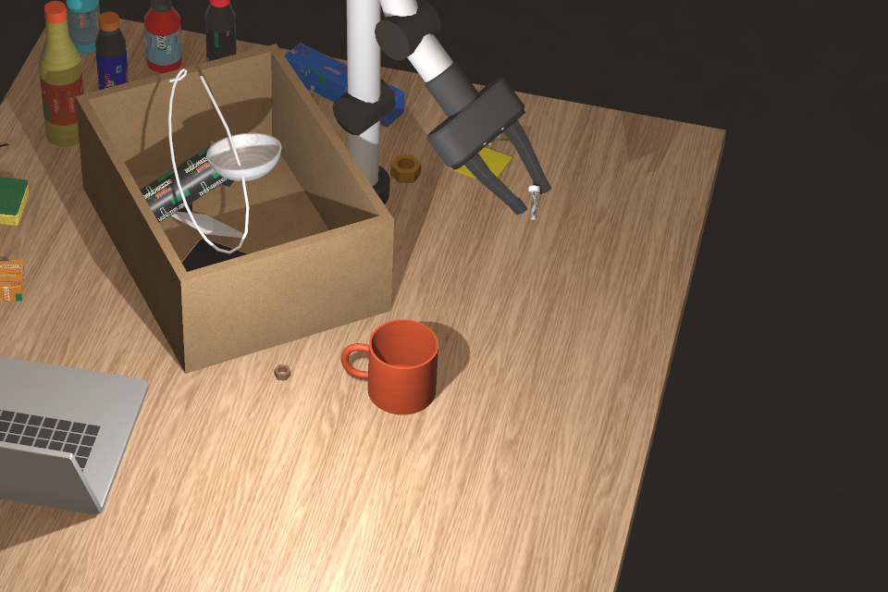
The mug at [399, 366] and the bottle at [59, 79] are 66 cm apart.
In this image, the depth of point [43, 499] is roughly 304 cm.
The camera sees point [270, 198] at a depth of 349 cm.
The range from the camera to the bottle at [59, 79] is 347 cm.
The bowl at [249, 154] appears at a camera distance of 337 cm.
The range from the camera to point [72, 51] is 346 cm.
